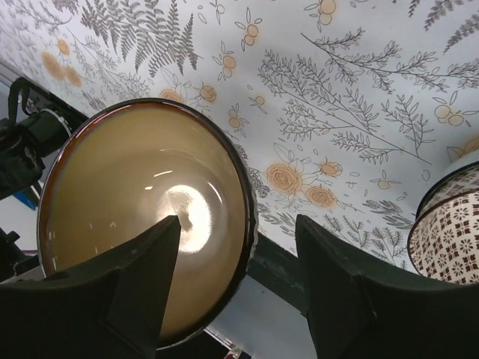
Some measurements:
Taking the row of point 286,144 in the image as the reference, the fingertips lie below it.
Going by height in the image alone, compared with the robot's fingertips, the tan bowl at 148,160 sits higher.
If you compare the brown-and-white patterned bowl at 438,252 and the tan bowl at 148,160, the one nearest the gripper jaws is the tan bowl.
